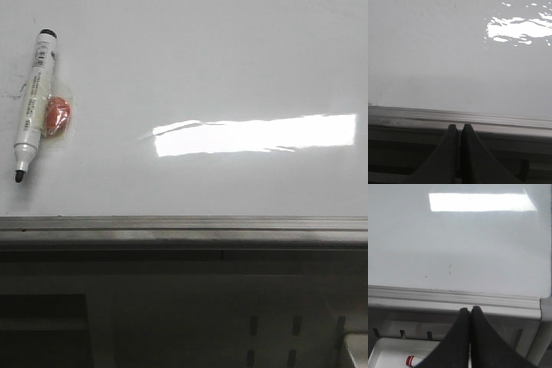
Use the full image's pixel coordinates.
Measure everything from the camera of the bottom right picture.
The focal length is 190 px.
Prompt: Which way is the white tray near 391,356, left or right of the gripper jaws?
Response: left

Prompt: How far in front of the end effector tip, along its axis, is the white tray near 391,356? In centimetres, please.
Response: around 13.2 cm

